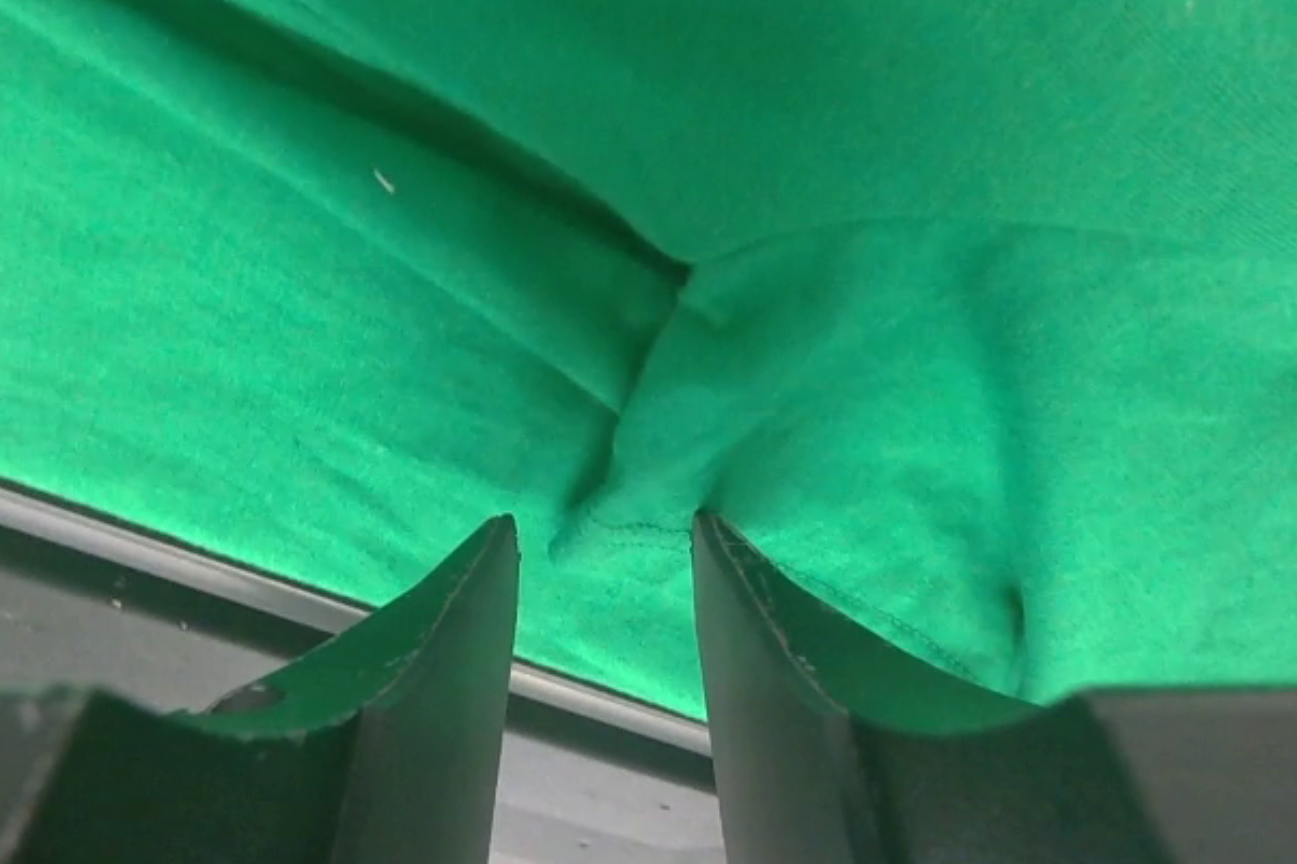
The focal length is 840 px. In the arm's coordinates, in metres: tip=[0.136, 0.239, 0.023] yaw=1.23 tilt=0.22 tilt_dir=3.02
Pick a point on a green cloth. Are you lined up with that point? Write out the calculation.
Green cloth: pixel (862, 231)
Spot straight below the gripper: (602, 509)
Gap right in the picture ≈ 0.038 m
Gap up in the picture ≈ 0.055 m
Picture right, in the arm's axes = (cos(yaw), sin(yaw)) = (cos(1.23), sin(1.23)) = (0.334, 0.942)
Picture up, in the arm's axes = (-sin(yaw), cos(yaw)) = (-0.942, 0.334)
Move = gap right × picture right + gap up × picture up = 0.038 × (0.334, 0.942) + 0.055 × (-0.942, 0.334) = (-0.039, 0.054) m
New position = tip + move = (0.136, 0.239) + (-0.039, 0.054) = (0.097, 0.293) m
Distance to move = √((-0.039)² + 0.054²) = 0.067 m
Lined up (within 0.02 m)? 0.067 ≥ 0.02, so no
